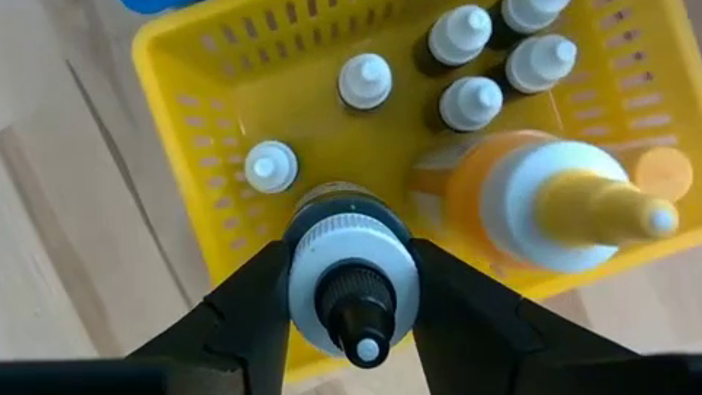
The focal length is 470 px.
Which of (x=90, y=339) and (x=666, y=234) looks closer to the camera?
(x=666, y=234)

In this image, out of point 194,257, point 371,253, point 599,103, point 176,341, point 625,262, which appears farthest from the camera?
point 194,257

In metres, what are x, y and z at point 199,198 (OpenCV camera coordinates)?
(-0.044, 0.000, 0.135)

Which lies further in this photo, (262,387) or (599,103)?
(599,103)

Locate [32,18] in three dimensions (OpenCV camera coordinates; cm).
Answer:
(-13.2, -7.4, 18.3)

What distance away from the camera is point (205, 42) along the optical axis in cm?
14.5

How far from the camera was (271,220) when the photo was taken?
185 millimetres

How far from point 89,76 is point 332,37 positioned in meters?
0.102

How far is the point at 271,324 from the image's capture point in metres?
0.077

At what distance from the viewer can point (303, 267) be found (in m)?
0.092

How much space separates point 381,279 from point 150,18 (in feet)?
0.514

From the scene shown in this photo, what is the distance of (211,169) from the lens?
14.8 centimetres

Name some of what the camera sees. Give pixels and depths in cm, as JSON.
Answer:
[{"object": "white cap", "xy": [304, 272], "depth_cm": 9.2}, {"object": "small dark bottle", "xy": [351, 282], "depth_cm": 8.6}, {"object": "larger orange squeeze bottle", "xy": [548, 202], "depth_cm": 9.4}]

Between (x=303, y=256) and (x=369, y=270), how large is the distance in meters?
0.013

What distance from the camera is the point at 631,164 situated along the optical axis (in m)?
0.134

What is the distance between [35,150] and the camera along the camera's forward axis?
186 mm

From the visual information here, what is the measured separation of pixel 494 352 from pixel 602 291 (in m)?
0.158

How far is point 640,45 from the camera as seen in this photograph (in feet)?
0.495
